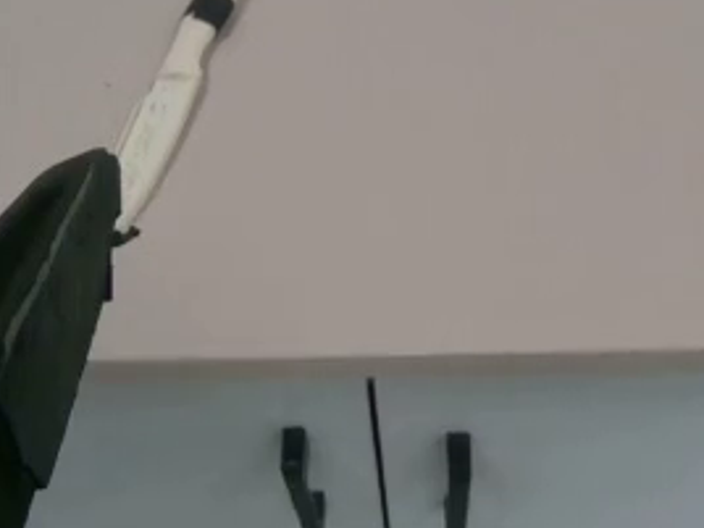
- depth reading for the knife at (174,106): 44.1 cm
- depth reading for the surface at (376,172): 41.6 cm
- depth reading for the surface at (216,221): 40.5 cm
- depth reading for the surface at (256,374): 36.7 cm
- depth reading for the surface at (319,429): 42.2 cm
